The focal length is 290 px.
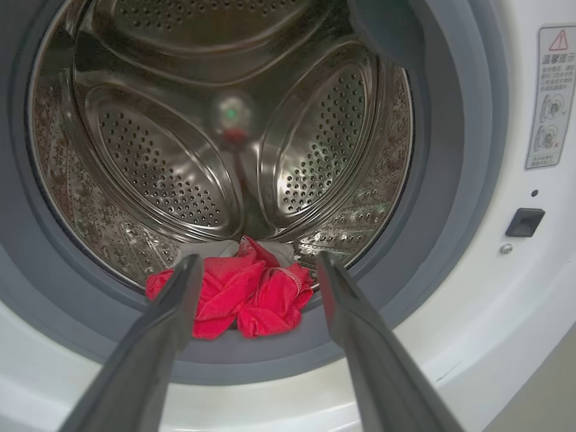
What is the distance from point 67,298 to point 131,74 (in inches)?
14.83

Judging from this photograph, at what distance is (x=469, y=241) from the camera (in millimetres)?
211

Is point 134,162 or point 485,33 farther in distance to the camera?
point 134,162

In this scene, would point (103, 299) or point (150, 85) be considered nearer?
point (103, 299)

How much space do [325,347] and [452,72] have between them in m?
0.216

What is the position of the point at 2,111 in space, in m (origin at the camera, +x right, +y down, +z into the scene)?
(-0.164, -0.061, 0.155)

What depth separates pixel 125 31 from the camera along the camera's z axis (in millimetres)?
412

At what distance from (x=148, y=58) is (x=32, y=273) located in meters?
0.373

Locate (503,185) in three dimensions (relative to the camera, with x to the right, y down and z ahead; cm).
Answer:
(13.9, -1.9, 19.5)

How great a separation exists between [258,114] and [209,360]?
1.259 feet

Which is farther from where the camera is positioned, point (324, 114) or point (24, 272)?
point (324, 114)

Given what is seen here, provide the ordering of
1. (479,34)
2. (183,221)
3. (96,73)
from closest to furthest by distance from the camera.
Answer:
(479,34)
(96,73)
(183,221)

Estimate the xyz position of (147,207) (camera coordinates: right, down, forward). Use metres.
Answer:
(-0.265, -0.015, 0.538)

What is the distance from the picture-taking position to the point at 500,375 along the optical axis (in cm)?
27.3

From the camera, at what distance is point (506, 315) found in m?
0.242

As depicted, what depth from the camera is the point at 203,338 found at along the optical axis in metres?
0.257

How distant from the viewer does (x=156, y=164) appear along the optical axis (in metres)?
0.514

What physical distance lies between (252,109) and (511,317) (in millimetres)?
431

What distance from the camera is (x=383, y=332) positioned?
6.9 centimetres

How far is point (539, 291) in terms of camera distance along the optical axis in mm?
228

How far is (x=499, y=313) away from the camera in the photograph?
24.5cm

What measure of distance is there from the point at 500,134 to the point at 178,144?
1.500 feet

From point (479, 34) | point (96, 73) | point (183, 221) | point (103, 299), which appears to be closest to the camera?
point (479, 34)
